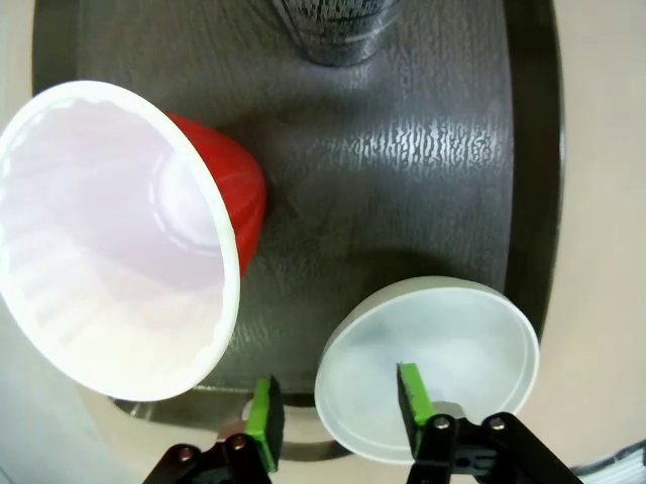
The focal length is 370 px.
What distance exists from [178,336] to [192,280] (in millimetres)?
50

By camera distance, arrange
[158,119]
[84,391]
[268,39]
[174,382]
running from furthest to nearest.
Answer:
[84,391]
[268,39]
[174,382]
[158,119]

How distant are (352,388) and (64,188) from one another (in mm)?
167

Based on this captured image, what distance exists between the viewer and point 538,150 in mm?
158

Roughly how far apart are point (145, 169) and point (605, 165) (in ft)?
0.863

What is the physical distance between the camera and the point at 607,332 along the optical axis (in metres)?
0.205

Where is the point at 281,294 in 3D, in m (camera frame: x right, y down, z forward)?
(-0.023, 0.027, 0.205)

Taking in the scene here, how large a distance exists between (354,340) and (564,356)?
0.165 meters

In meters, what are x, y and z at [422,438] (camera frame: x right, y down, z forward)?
(0.027, 0.052, 0.089)

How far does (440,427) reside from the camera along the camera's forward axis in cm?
9.1

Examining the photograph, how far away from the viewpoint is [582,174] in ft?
0.574

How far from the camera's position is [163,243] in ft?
0.607

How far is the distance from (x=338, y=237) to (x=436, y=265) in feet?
0.184

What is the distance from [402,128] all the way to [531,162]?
0.070 meters

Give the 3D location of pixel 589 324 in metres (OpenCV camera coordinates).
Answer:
(0.187, 0.054, 0.204)

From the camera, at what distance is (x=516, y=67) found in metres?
0.155

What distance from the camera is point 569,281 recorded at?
19.6 cm

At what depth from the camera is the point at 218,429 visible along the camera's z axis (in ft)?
0.709

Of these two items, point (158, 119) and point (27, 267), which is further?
point (27, 267)

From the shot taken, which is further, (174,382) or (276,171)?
(276,171)

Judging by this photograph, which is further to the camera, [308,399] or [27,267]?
[308,399]

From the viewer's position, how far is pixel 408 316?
0.530 feet

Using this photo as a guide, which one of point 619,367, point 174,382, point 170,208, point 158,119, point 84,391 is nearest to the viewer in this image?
point 158,119
